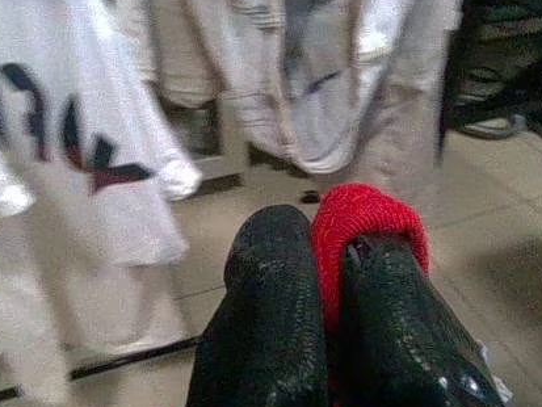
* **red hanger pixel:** red hanger not found
* **camera range to pixel (375, 50):** 52.3 centimeters
* **viewer distance to pixel (400, 1):** 52.5 centimeters
